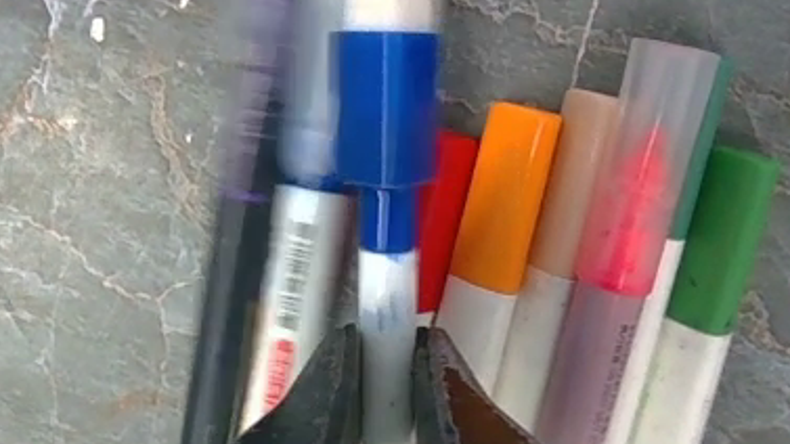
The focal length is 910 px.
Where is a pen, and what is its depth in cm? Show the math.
Position in the image: (732, 208)
Opposite edges: (664, 323), (730, 341)
Size in the image = √((730 − 664)² + (341 − 323)²) = 68 px
True size ≈ 1.2 cm
Depth = focal length × true size ÷ size in the image = 910 × 1.2 ÷ 68 = 16.1 cm
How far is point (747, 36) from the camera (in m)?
0.151
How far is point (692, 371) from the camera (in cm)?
15.3
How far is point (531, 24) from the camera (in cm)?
15.1
